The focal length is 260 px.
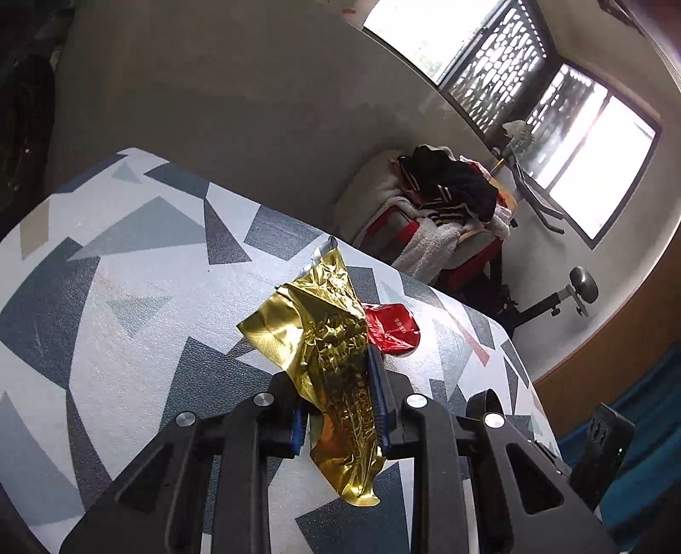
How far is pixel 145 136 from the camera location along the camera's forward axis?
0.600 meters

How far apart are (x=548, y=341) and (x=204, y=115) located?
6.195 ft

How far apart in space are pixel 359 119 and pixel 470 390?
1.018 m

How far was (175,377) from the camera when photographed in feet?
0.530

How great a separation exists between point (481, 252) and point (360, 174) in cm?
64.4

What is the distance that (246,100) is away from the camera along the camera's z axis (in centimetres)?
69.4

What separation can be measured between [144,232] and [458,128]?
1.453 meters

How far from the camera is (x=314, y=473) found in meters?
0.164

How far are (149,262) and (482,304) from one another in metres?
1.403

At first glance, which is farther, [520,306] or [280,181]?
[520,306]

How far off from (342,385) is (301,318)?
0.109 ft

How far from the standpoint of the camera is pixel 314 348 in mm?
100

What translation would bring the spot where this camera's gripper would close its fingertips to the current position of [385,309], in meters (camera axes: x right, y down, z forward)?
(0.054, -0.005, 0.166)

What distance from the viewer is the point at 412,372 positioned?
302 millimetres

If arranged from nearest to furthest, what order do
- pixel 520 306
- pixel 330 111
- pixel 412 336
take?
pixel 412 336
pixel 330 111
pixel 520 306

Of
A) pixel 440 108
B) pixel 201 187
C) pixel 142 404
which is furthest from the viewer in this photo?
pixel 440 108

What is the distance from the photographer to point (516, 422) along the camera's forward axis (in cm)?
33.0

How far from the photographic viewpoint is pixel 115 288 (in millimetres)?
172

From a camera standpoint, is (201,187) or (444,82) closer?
(201,187)

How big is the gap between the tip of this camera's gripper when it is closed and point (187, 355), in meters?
0.133

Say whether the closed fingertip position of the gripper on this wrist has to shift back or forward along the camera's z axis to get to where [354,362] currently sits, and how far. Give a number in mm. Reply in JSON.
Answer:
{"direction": "back", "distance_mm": 23}

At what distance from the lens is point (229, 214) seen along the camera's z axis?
0.334 meters

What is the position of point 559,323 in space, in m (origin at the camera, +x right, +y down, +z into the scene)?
(1.196, 0.217, 1.033)

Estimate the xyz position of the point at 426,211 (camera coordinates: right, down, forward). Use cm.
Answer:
(34.3, -28.3, 96.3)

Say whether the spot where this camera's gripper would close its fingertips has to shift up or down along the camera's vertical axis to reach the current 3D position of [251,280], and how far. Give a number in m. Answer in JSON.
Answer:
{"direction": "up", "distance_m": 0.038}

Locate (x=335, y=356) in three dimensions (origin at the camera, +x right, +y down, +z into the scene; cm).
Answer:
(-0.1, 3.0, 10.4)
